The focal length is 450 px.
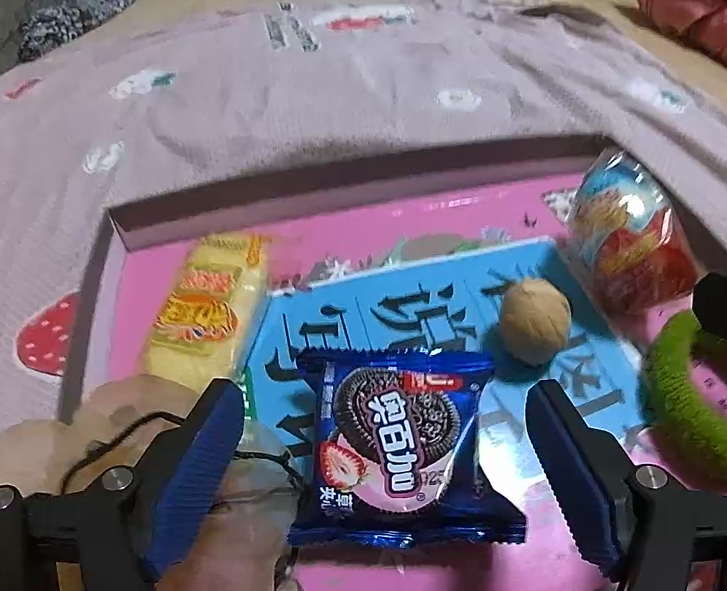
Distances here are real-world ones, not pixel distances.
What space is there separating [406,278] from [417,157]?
2.91 inches

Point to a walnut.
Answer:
(536, 322)

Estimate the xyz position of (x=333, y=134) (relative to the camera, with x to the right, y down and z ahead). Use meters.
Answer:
(-0.020, -0.105, 0.284)

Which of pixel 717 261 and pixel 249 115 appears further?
pixel 249 115

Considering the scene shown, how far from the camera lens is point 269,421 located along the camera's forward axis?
166mm

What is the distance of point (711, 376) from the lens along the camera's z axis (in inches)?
6.32

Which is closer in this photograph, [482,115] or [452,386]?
[452,386]

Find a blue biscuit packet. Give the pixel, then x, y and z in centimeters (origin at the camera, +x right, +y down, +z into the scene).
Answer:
[404, 448], at (1.2, 4.6, 13.0)

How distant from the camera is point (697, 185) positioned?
25.2 cm

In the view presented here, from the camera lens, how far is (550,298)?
0.528ft

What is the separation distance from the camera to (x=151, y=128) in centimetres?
30.6

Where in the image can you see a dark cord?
(133, 426)

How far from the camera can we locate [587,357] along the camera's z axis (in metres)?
0.177

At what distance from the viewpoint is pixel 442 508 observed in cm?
11.7

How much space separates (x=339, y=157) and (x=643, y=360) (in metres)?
0.182

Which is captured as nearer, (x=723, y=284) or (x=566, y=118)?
(x=723, y=284)

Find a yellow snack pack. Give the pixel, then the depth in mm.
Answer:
(207, 310), 165 mm

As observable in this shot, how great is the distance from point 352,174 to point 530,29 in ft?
1.366

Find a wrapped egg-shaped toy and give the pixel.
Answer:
(627,237)

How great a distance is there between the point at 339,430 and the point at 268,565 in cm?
4.8

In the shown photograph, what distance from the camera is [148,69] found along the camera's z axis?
401 millimetres

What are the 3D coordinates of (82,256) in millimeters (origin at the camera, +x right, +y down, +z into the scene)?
(-162, -19, 222)
